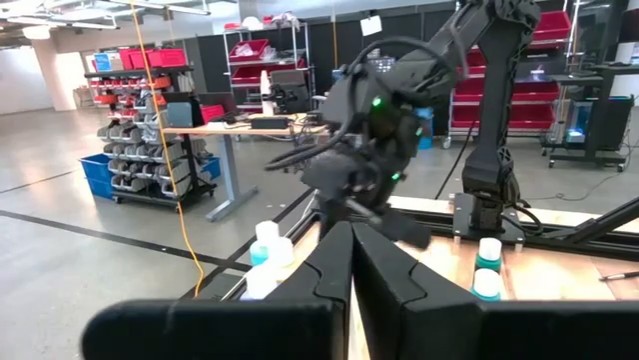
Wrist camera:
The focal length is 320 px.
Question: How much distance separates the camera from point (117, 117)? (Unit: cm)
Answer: It's 296.4 cm away.

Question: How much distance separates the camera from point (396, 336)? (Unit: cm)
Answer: Estimated at 6.2 cm.

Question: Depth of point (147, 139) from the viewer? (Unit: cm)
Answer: I'd say 276.1 cm.

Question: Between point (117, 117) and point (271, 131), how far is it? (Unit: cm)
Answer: Best guess: 172.2 cm.

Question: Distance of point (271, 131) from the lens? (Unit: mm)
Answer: 2236 mm.

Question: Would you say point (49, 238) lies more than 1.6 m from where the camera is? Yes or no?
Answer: yes

